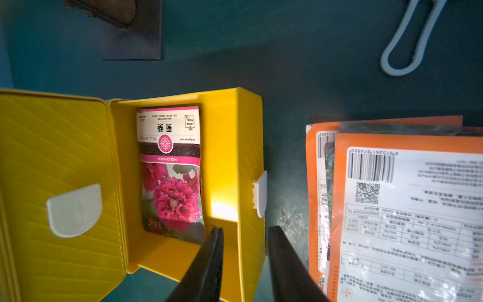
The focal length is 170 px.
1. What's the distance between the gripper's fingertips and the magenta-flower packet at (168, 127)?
6.6 inches
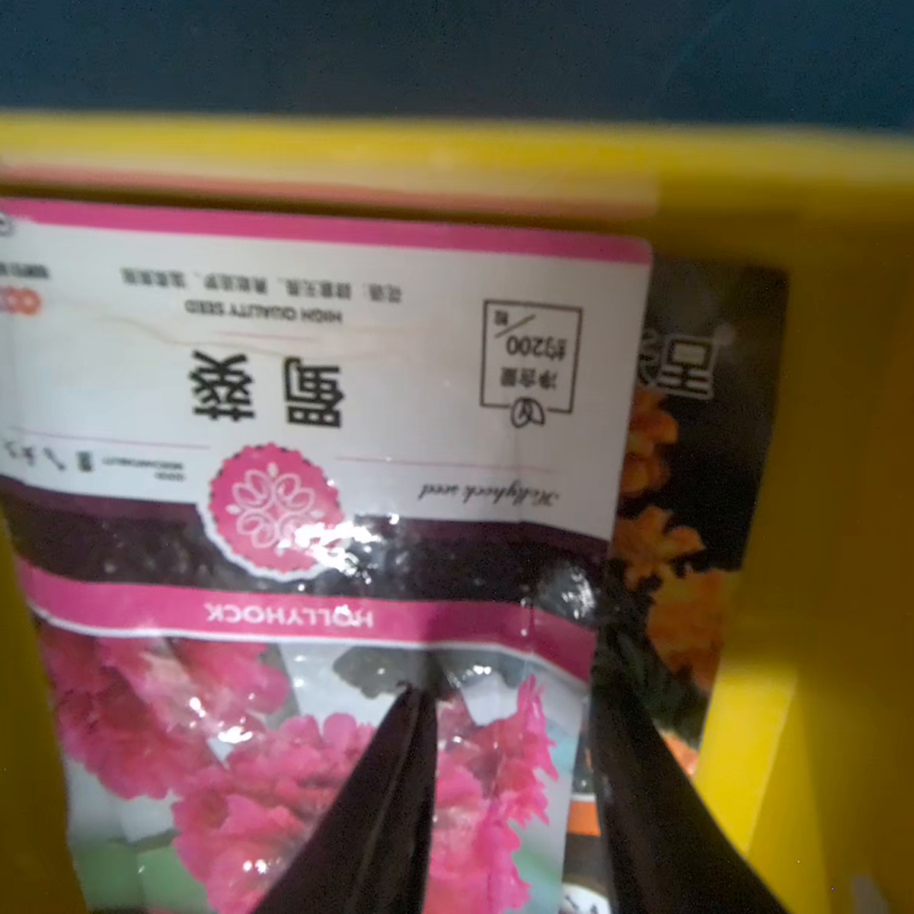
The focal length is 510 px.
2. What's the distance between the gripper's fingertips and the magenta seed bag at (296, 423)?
2.6 inches
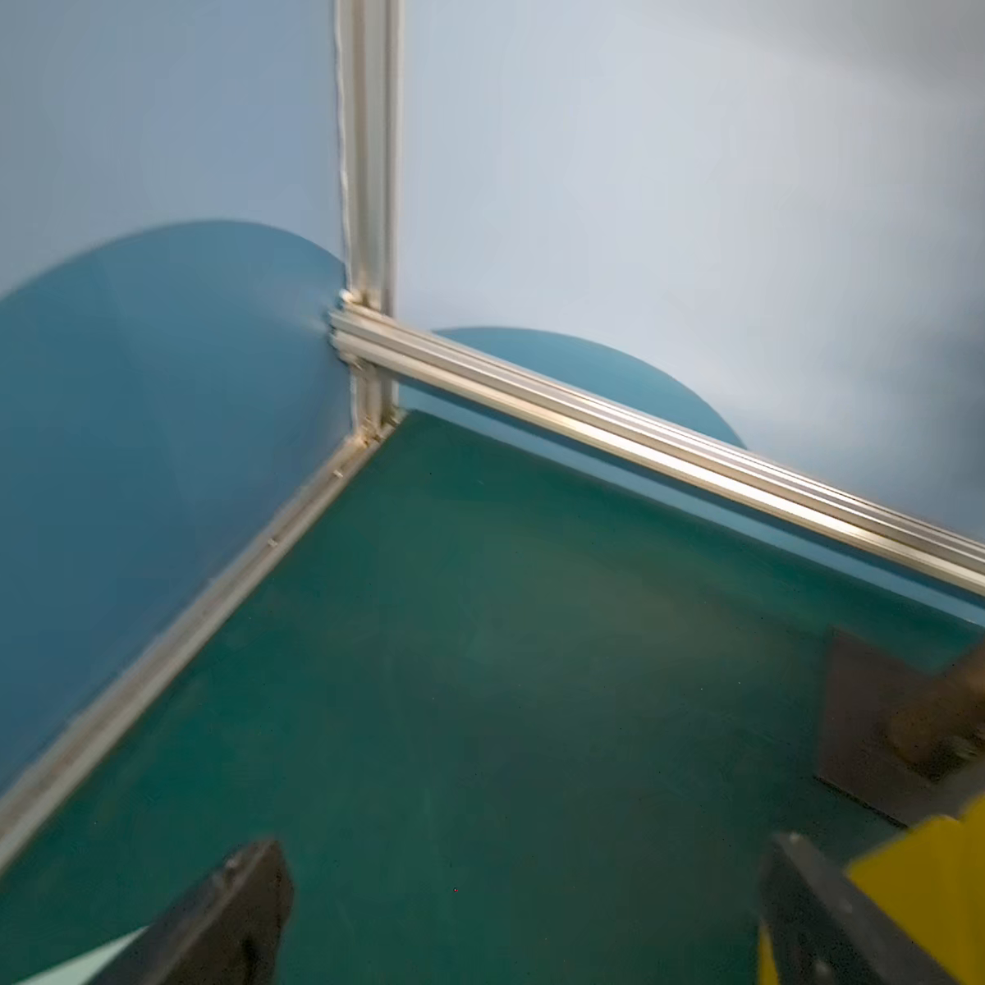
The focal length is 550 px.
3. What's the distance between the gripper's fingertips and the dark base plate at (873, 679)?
16.6 inches
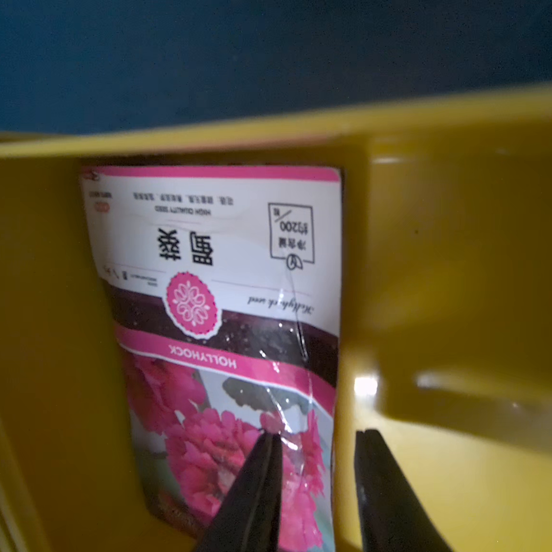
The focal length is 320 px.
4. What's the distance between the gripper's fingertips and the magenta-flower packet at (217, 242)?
2.7 inches
